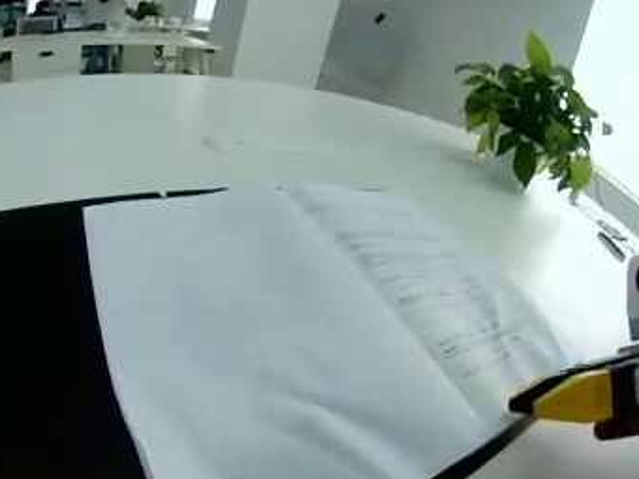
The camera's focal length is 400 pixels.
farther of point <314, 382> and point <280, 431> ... point <314, 382>
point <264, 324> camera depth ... 23.0 cm
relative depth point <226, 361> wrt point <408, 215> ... -25.1 cm
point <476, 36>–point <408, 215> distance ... 271.4 cm
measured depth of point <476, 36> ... 245.7 cm
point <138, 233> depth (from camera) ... 27.8 cm
